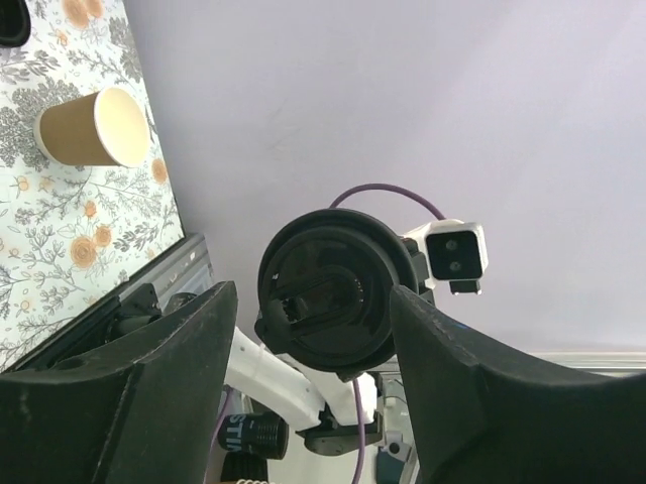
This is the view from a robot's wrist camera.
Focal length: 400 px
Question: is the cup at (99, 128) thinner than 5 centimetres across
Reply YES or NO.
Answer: NO.

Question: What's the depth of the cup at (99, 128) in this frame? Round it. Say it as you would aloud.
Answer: Thirty-nine centimetres.

